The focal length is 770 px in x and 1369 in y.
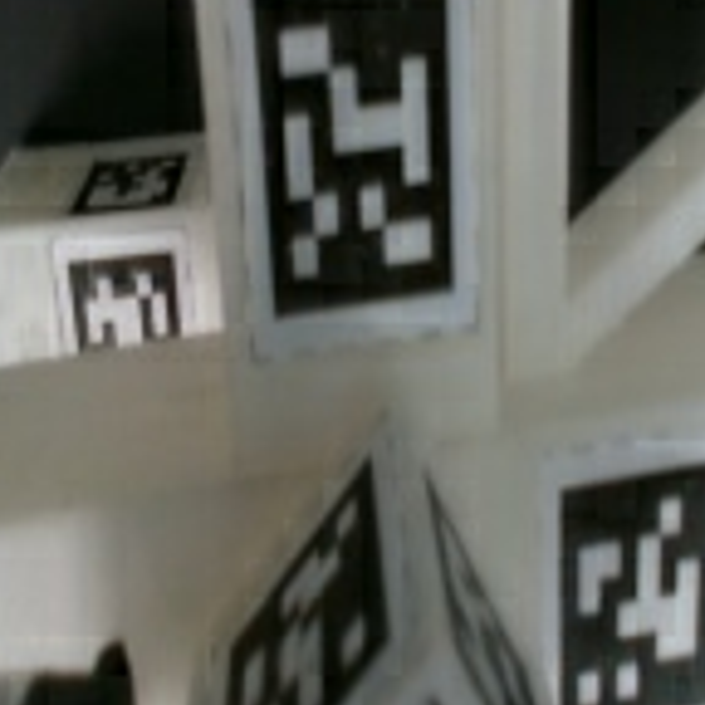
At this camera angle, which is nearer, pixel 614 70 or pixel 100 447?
pixel 100 447

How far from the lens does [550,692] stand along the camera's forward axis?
9.4 centimetres

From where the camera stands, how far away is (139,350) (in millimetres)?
109

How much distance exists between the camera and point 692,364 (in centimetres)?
9.5

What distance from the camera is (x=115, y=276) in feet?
0.509

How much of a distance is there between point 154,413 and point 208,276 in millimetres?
59

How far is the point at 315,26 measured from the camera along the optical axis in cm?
8.0

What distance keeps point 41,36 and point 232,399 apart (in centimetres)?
11.2

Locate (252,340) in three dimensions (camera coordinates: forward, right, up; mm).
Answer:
(86, -11, 1)

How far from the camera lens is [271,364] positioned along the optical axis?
8.7 centimetres

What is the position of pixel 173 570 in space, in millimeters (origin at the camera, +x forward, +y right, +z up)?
(90, -20, -14)

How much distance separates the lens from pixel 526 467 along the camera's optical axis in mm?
90

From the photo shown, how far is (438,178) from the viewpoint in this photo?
0.084 metres

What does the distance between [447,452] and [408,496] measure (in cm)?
1.4

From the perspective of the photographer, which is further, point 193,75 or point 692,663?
point 193,75

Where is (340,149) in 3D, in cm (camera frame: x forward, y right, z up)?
(8.3, -0.1, 1.2)

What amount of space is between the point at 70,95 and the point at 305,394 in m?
0.113

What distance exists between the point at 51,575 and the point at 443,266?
0.048 meters

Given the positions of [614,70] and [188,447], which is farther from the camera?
[614,70]

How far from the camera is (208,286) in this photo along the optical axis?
0.511ft

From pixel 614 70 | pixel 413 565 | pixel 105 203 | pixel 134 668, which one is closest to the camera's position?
pixel 413 565

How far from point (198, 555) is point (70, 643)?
0.015 meters

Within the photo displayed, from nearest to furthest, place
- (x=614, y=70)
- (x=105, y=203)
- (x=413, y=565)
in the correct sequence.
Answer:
1. (x=413, y=565)
2. (x=105, y=203)
3. (x=614, y=70)
